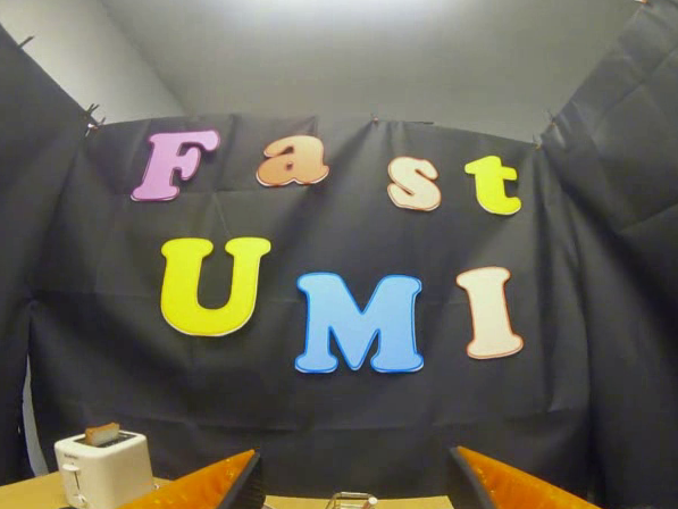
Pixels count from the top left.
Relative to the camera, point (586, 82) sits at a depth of 0.91 m.
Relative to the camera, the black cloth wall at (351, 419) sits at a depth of 0.80 m.
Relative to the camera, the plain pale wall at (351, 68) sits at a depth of 2.00 m.
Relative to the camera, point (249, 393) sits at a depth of 0.84 m.
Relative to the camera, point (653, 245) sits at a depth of 0.63 m.
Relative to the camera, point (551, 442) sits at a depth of 0.69 m.
